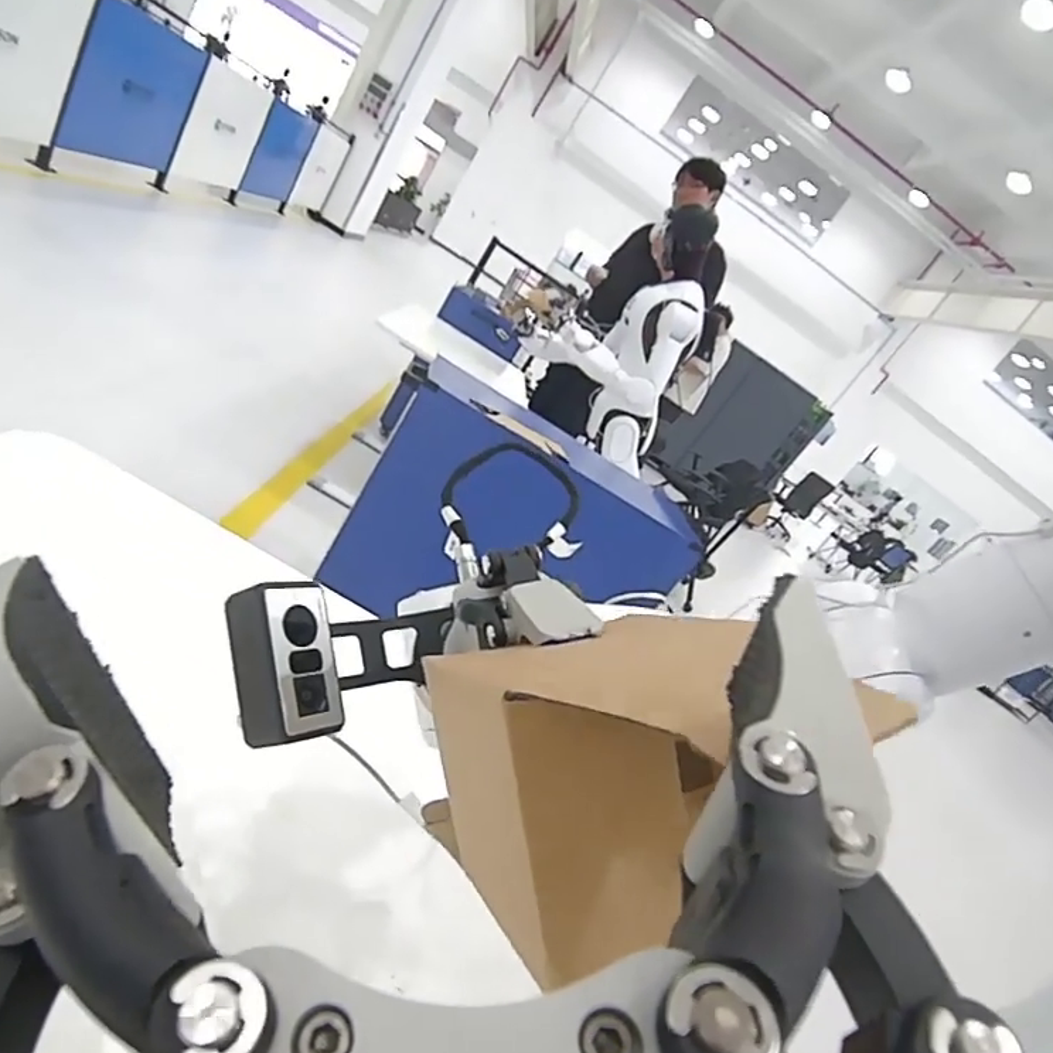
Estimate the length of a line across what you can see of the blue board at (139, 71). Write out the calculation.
Physical size ≈ 77.1 cm
Endpoints: (111, 157), (156, 20)
Size in the image = sqrt((156 - 111)^2 + (157 - 20)^2) = 144 px
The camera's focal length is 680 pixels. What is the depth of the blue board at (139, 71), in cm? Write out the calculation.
Distance = focal length * physical size / size in the image = 680 * 77.1 / 144 = 364.1 cm
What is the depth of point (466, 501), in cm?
123.9
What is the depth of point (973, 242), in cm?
604.7
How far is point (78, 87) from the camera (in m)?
3.38
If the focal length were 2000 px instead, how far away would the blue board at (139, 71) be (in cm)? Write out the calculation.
Distance = focal length * physical size / size in the image = 2000 * 77.1 / 144 = 1070.8 cm
